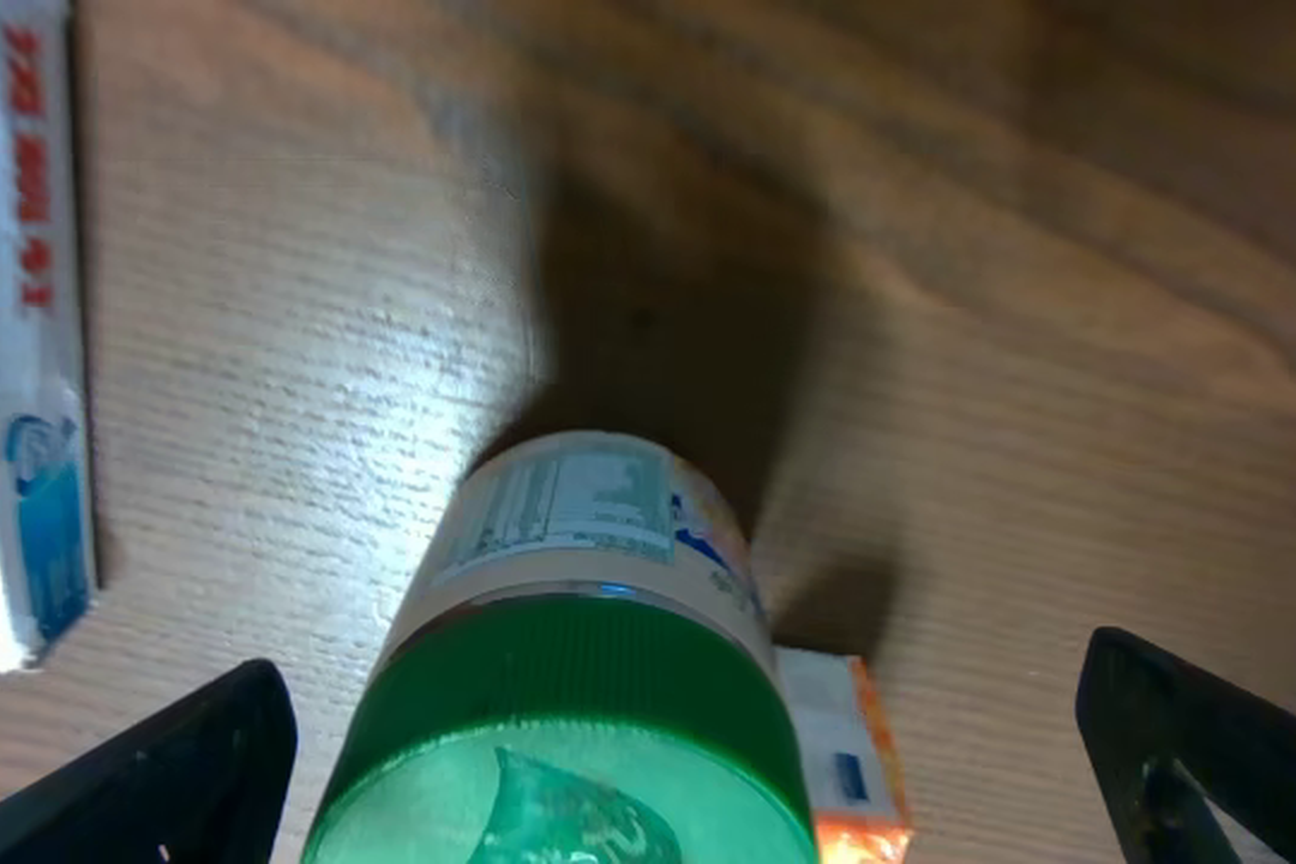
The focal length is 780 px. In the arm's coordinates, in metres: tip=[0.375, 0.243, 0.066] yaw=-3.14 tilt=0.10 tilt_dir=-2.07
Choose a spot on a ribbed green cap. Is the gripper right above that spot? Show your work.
Ribbed green cap: at (570, 730)
Going straight down, the gripper lands at: (665, 714)
Gap right in the picture: about -0.011 m
Gap up in the picture: about 0.004 m
Picture right, in the arm's axes = (cos(yaw), sin(yaw)) = (cos(-3.14), sin(-3.14)) = (-1.000, -0.002)
Picture up, in the arm's axes = (-sin(yaw), cos(yaw)) = (0.002, -1.000)
Move = gap right * picture right + gap up * picture up = -0.011 * (-1.000, -0.002) + 0.004 * (0.002, -1.000) = (0.011, -0.004) m
Target = tip + move = (0.375, 0.243) + (0.011, -0.004) = (0.386, 0.239) m
Length of the move = sqrt(0.011^2 + (-0.004)^2) = 0.012 m
Lined up (within 0.02 m)? 0.012 < 0.02, so yes
